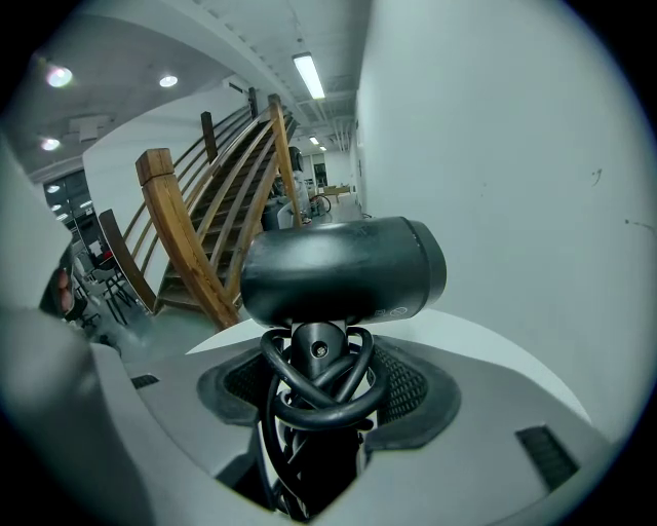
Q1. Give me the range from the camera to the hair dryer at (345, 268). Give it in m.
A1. 0.085 m or so.

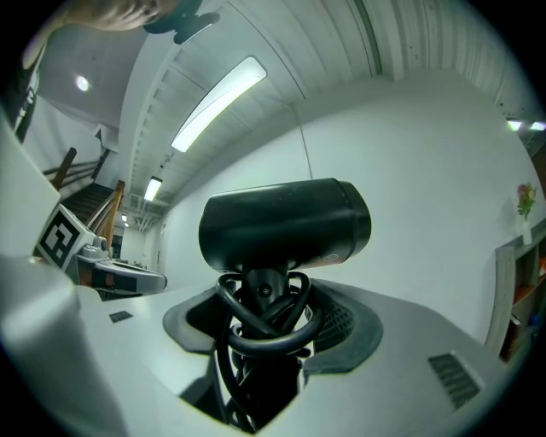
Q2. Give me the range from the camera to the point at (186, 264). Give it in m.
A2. 1.524 m or so.

